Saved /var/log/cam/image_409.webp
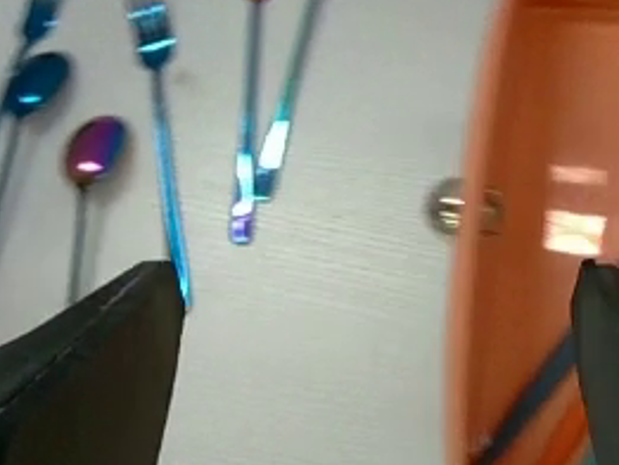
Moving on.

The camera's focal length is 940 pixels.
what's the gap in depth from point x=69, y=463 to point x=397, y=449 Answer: 38.0 centimetres
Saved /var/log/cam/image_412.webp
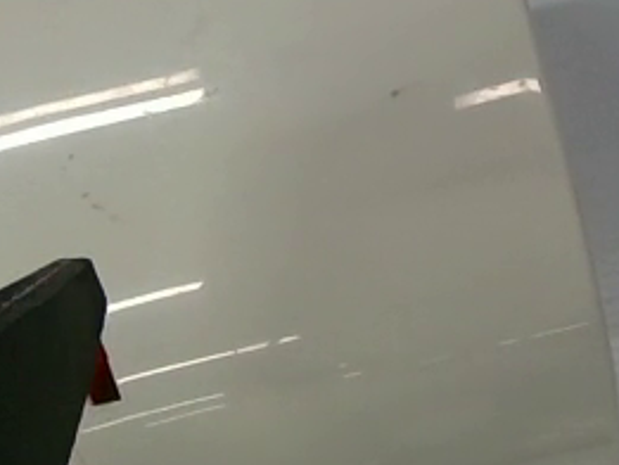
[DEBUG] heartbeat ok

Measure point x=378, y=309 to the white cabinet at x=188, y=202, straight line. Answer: 4.4 centimetres
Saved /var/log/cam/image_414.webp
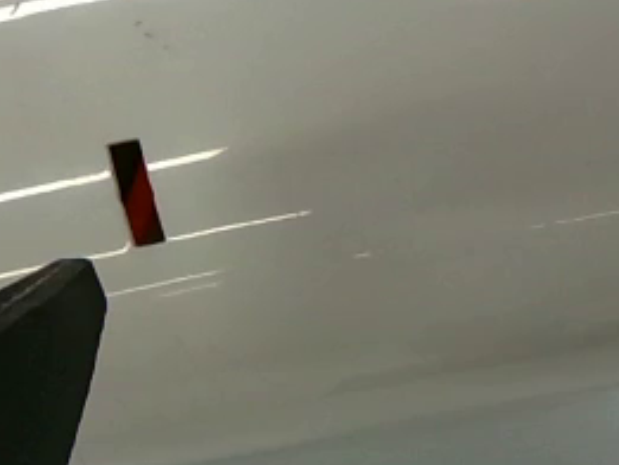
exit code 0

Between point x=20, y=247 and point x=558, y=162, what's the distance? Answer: 10.6 centimetres
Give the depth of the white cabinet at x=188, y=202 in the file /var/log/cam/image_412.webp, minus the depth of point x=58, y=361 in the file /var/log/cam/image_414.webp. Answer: 5.6 centimetres
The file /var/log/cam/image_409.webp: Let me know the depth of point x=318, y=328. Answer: 51.1 centimetres
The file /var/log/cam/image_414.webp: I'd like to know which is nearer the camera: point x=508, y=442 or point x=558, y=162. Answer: point x=558, y=162
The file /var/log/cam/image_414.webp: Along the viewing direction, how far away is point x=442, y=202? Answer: 17.5 centimetres
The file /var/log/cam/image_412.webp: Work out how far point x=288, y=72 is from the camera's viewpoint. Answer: 19.1 centimetres
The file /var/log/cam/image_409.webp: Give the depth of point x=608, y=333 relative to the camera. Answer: 12.5 centimetres
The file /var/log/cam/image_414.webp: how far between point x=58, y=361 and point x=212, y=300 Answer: 5.5 centimetres
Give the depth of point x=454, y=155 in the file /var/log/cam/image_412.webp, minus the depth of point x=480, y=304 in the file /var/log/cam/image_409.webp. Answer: -11.4 centimetres
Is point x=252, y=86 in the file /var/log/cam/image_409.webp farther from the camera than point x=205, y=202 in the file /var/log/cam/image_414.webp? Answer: yes
